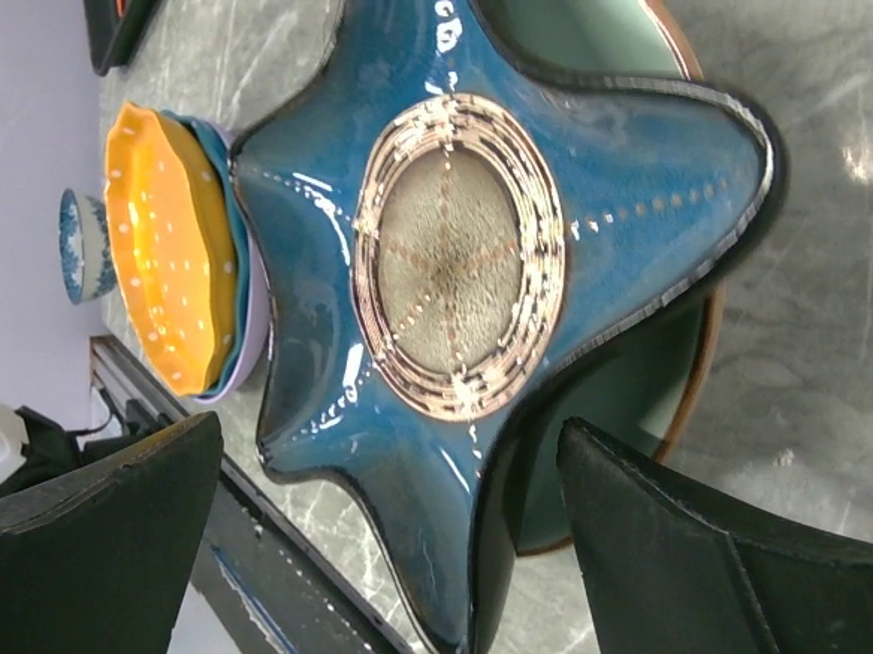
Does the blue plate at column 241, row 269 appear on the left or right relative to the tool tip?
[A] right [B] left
[B]
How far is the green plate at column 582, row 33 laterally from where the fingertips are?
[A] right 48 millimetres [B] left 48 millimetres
[A]
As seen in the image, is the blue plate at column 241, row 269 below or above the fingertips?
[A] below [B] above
[B]
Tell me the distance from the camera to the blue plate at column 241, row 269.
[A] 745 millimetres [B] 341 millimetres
[B]
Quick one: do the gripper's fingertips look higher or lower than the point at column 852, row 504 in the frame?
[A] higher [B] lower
[A]
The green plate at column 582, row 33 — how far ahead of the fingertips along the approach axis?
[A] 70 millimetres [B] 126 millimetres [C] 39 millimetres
[A]
